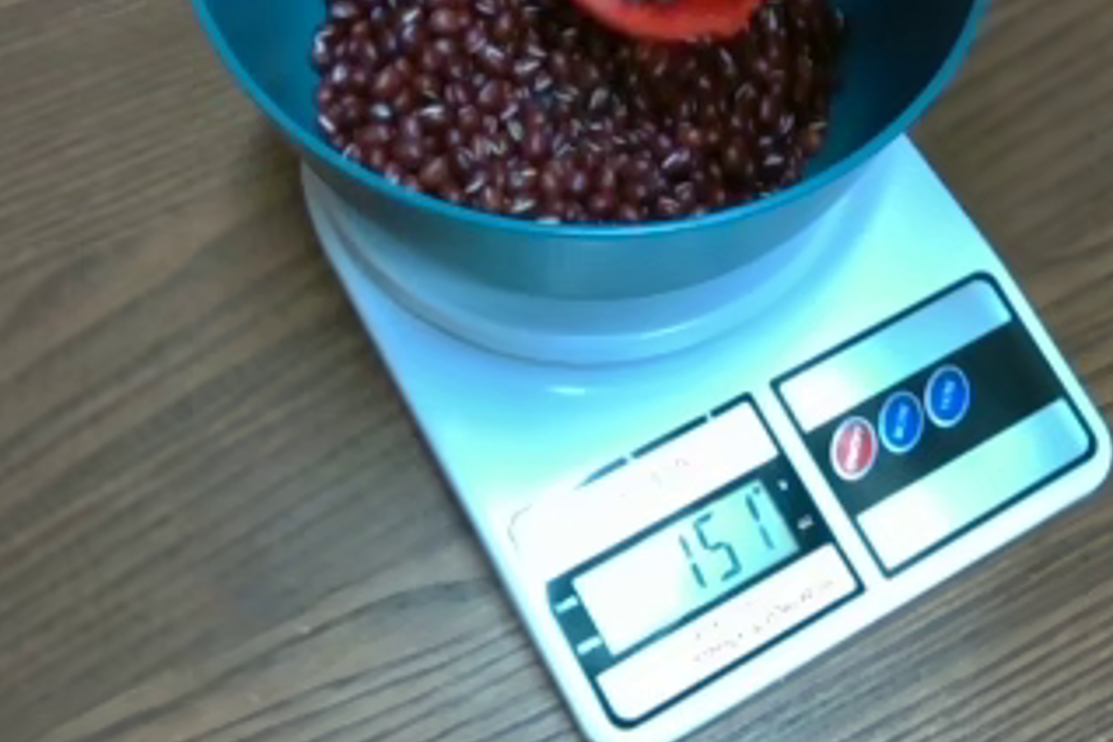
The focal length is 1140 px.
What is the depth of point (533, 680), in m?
0.272
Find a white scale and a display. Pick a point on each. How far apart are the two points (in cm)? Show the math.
White scale: at (747, 446), depth ≈ 27.5 cm
Display: at (729, 540), depth ≈ 26.9 cm
Difference across the image ≈ 2.3 cm
Depth difference = 27.5 - 26.9 = 0.6 cm
Straight-line distance = sqrt(difference across the image^2 + depth difference^2) = sqrt(2.3^2 + 0.6^2) = 2.4 cm
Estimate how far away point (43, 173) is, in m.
0.315
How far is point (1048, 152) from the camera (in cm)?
33.5
